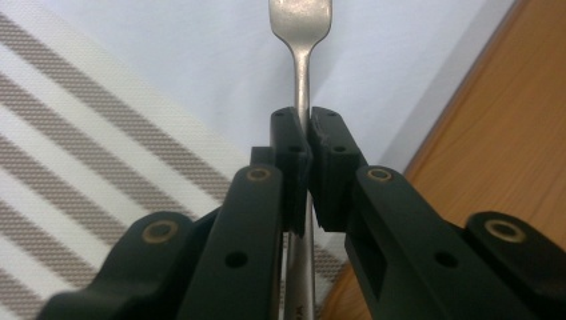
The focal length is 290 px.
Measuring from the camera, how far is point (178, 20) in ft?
0.48

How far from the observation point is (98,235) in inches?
5.15

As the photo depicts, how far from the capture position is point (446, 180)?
0.14 metres

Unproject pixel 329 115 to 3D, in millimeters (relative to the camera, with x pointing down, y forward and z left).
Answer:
(-16, 104, -16)

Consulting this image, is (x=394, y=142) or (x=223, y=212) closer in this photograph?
(x=223, y=212)

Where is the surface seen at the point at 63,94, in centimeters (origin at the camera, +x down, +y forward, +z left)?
(-3.2, 13.7, 10.5)

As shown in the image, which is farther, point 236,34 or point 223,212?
point 236,34

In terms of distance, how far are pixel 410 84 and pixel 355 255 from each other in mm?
108

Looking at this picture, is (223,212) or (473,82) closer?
(223,212)

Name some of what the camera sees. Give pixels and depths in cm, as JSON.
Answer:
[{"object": "fork", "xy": [299, 40], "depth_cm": 10.7}]

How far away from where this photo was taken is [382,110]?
0.15 m

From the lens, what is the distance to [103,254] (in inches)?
5.12

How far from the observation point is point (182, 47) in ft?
0.47

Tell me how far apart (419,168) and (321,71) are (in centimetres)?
6.9

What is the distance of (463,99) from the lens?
0.15 metres

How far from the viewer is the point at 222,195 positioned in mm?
137

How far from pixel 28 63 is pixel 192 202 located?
0.10m

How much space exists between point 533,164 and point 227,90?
159mm
